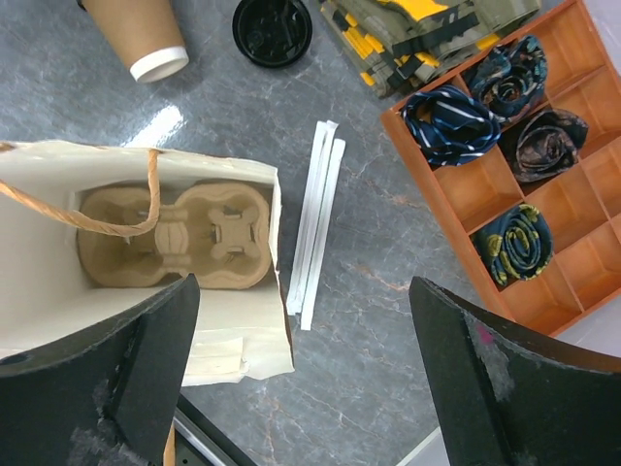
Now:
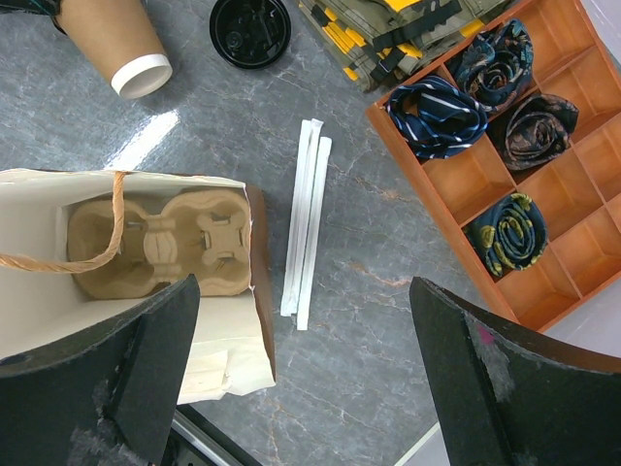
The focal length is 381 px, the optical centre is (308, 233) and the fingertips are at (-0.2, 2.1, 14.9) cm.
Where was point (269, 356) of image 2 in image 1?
[289, 343]
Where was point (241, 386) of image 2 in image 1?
[259, 371]
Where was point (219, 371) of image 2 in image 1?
[236, 356]
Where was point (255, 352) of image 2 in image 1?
[271, 341]
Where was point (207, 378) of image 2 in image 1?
[223, 362]
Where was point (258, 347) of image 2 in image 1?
[274, 336]
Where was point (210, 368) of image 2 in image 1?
[226, 353]
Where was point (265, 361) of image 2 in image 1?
[283, 349]
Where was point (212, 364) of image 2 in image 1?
[227, 350]
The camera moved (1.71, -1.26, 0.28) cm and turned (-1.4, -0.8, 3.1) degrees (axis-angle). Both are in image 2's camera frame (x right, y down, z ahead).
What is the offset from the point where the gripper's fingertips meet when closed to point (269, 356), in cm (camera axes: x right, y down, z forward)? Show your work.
Same point in image 1: (289, 343)
Lens distortion: small
With the camera's turn undone = (289, 343) rotated by (1.4, 0.8, -3.1) degrees = (300, 334)
Shift in x = 300 - 269 = 31 px
Pixels from centre = 300 - 308 = -8 px
Depth = (focal length * move right - pixels from centre * move ahead) / shift = (381 * 1.71 - (-8) * 0.28) / 31 = (651.51 - (-2.24)) / 31 = 653.75 / 31 = 21.1 cm
Right of the camera = (x - centre x) * depth / focal length = (269 - 308) * 21.1 / 381 = -2.2 cm
Down from the camera = (y - centre y) * depth / focal length = (356 - 233) * 21.1 / 381 = 6.8 cm
Offset = (right, down, depth) - fingertips = (-2.2, 6.8, 21.1) - (-0.2, 2.1, 14.9) = (-2.0, 4.7, 6.2) cm
Between the fingers? no
